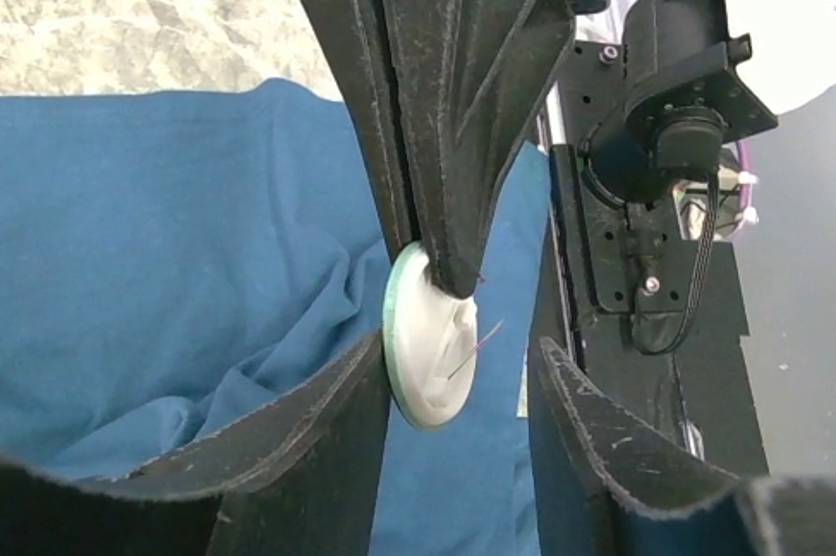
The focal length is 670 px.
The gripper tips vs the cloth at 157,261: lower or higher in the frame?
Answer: Lower.
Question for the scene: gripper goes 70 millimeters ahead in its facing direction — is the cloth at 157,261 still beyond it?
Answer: Yep.
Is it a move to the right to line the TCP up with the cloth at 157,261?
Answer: Nope.
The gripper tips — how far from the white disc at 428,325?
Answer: 0.010 meters.
